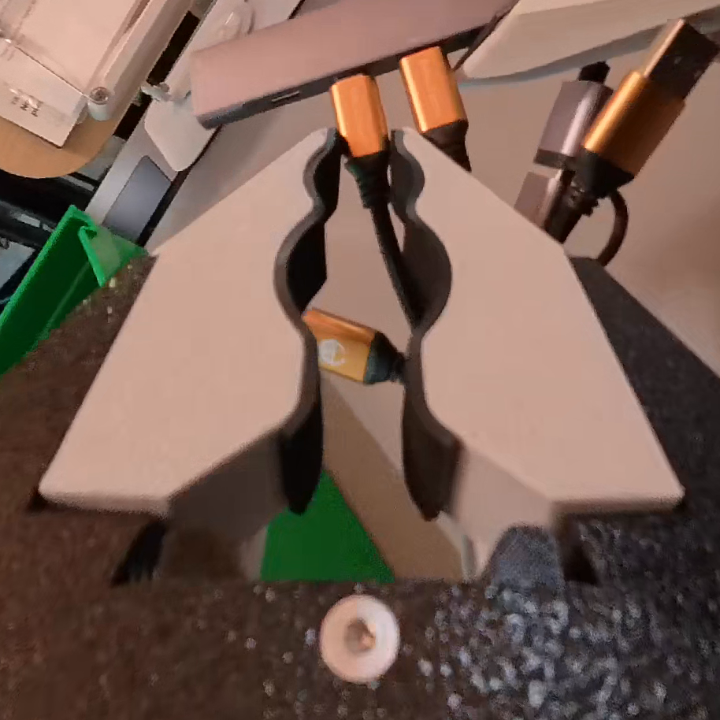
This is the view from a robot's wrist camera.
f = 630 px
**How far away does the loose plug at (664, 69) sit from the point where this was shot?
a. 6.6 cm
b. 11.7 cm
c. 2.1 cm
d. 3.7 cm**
b. 11.7 cm

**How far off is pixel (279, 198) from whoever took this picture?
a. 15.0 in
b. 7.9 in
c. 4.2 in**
c. 4.2 in

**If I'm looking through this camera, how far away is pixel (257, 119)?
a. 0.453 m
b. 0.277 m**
a. 0.453 m

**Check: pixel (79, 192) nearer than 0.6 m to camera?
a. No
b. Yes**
a. No

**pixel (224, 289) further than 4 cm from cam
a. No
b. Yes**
b. Yes

